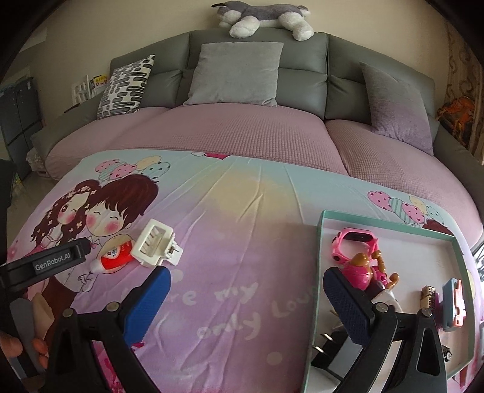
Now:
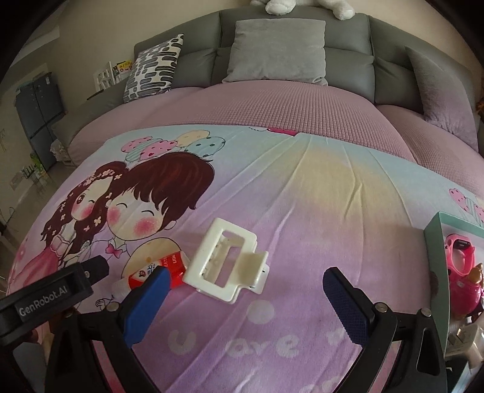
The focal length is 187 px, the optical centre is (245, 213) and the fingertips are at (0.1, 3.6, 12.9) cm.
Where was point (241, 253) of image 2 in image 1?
[162, 238]
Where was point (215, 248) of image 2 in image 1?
[150, 237]
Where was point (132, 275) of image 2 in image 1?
[103, 255]
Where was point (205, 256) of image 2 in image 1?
[142, 240]
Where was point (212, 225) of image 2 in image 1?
[148, 223]
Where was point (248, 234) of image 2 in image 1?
[168, 228]
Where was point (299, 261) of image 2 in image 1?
[202, 246]
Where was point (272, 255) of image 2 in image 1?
[185, 242]
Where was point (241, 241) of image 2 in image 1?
[164, 232]
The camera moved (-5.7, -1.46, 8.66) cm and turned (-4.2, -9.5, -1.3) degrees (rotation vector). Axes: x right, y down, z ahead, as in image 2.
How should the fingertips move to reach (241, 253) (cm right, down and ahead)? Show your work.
Match in image 1: (162, 238)
Lens distortion: too large to triangulate
Depth by eye ~ 12.1 cm
Right of the camera = (x - centre x) * depth / focal length = (241 - 245) * 12.1 / 187 = -0.3 cm
Down from the camera = (y - centre y) * depth / focal length = (253 - 213) * 12.1 / 187 = 2.6 cm
From the fingertips = (right, down, depth) - fingertips = (-0.3, 2.6, 12.1) - (0.1, 3.6, 12.9) = (-0.4, -1.0, -0.8) cm
Would the fingertips close on that exact spot? maybe
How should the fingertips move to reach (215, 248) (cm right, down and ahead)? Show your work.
Match in image 1: (150, 237)
Lens distortion: too large to triangulate
Depth by eye ~ 12.1 cm
Right of the camera = (x - centre x) * depth / focal length = (215 - 245) * 12.1 / 187 = -1.9 cm
Down from the camera = (y - centre y) * depth / focal length = (248 - 213) * 12.1 / 187 = 2.3 cm
From the fingertips = (right, down, depth) - fingertips = (-1.9, 2.3, 12.1) - (0.1, 3.6, 12.9) = (-2.0, -1.3, -0.8) cm
Would the fingertips close on that exact spot? maybe
